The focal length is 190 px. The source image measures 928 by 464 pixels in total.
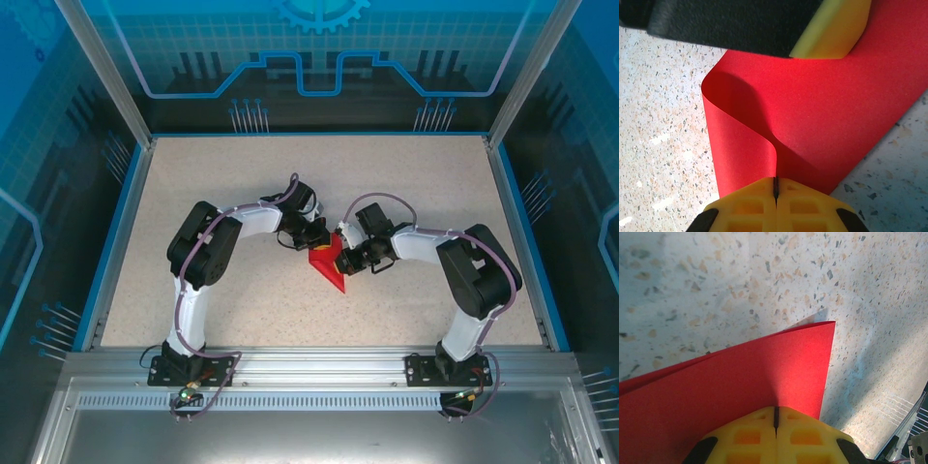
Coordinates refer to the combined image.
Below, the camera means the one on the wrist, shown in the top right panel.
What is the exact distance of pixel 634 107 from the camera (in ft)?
0.60

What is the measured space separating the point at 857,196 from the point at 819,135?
0.102 ft

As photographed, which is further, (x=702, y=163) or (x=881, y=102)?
(x=702, y=163)

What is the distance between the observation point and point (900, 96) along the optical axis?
7.2 cm

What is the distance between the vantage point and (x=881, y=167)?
77mm

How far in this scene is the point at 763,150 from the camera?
103mm

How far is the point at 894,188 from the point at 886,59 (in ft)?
0.17

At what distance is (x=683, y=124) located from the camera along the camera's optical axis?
0.470 ft

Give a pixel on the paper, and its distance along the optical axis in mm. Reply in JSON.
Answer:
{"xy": [826, 112], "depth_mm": 86}

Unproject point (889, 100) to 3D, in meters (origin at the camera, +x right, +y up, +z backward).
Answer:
(0.045, 0.007, -0.074)

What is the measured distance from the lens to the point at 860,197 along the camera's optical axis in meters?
0.08

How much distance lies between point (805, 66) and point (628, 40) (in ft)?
0.63

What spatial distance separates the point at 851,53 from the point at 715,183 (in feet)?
0.37

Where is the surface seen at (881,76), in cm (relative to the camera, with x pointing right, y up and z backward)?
(4.3, 1.6, -7.5)

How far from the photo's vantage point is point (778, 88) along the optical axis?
0.321ft

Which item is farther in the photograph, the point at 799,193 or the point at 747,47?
the point at 799,193

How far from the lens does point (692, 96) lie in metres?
0.14

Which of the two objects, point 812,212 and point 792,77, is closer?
point 812,212
